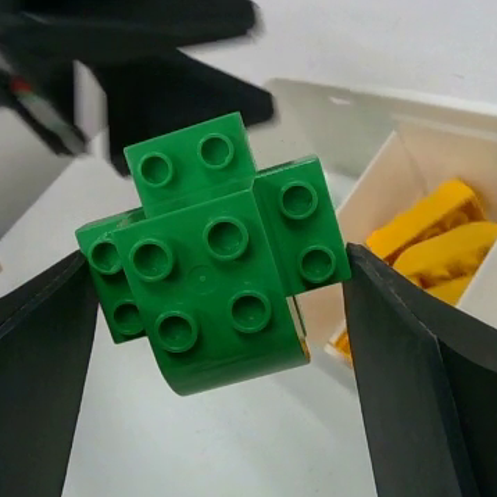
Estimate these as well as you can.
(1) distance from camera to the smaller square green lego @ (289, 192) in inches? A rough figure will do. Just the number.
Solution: 5
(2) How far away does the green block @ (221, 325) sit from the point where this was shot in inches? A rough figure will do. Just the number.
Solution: 5
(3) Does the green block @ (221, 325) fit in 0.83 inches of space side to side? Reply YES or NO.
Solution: NO
